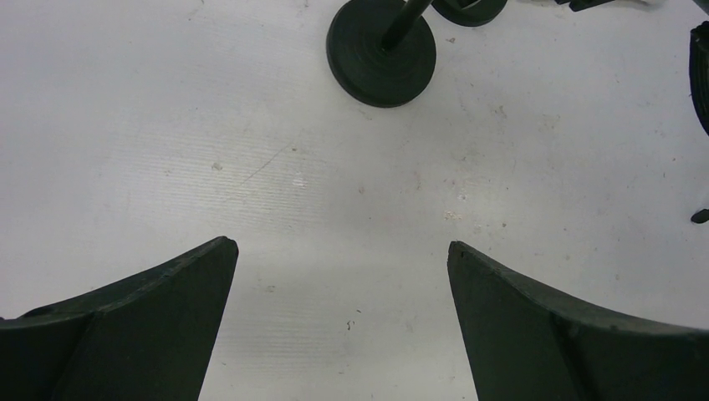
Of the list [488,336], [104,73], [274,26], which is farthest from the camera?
[274,26]

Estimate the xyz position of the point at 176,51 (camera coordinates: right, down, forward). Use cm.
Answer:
(-15.8, -13.8, 32.2)

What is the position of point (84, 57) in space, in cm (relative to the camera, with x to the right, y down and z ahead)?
(-22.7, -12.5, 30.2)

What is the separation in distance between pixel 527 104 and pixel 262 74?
0.30 meters

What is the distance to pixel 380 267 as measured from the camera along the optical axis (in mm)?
359

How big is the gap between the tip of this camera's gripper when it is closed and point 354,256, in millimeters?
206

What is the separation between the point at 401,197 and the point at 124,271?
0.26 meters

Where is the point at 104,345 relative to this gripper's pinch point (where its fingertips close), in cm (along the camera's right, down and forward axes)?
(-4.5, 1.2, -7.7)

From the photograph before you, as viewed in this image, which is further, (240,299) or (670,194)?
(670,194)

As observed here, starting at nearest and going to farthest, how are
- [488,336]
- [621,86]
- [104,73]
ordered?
1. [488,336]
2. [104,73]
3. [621,86]

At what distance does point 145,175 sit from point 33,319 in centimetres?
27.7

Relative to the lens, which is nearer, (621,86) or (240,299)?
(240,299)

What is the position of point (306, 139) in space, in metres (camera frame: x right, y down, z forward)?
(-0.044, -0.063, 0.348)

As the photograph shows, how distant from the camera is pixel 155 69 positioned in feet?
1.04

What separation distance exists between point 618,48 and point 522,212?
0.27 m

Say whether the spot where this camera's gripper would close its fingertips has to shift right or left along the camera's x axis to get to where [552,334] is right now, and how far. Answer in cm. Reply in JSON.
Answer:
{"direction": "right", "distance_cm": 4.4}

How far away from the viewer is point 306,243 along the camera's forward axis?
34.2 centimetres

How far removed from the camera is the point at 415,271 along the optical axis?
0.37 m

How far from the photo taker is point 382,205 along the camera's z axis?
0.36 metres

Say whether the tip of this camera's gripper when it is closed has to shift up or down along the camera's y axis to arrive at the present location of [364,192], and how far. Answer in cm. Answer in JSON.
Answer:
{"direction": "up", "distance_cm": 2.9}

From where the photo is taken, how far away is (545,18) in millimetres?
433

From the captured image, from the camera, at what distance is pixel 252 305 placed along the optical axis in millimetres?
326

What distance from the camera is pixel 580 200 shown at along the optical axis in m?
0.43

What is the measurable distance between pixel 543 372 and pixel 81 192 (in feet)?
1.14

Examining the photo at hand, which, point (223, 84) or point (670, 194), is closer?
point (223, 84)

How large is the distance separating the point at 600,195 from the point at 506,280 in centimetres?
43.1

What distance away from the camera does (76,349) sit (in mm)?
65
